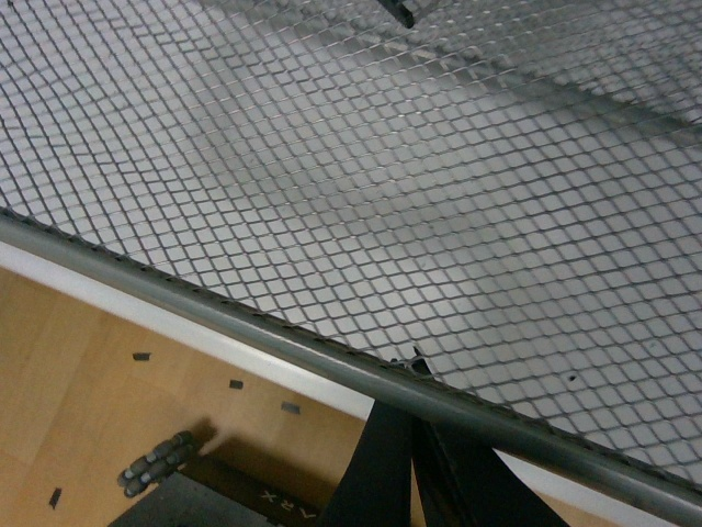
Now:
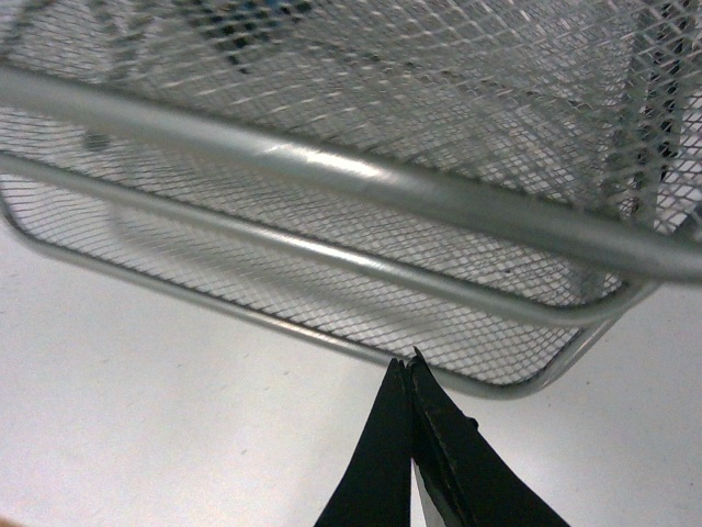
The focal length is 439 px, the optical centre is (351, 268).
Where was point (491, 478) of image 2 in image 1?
on the gripper
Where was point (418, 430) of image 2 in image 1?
on the gripper
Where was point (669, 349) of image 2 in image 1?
out of view
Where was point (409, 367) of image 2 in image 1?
on the gripper
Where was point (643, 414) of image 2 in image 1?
out of view
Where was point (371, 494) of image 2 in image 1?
on the gripper
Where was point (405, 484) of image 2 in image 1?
on the gripper
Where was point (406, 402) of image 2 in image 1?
on the gripper
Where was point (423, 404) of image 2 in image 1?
on the gripper
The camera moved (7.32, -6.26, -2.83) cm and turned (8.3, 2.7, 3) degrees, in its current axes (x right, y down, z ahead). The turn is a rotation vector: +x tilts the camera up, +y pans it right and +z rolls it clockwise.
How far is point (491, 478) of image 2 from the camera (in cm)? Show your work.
Same point in image 1: it moves with the camera, so can't triangulate
Depth ≈ 6.5 cm
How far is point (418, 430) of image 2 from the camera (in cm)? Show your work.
Same point in image 1: it moves with the camera, so can't triangulate
Depth ≈ 8.1 cm
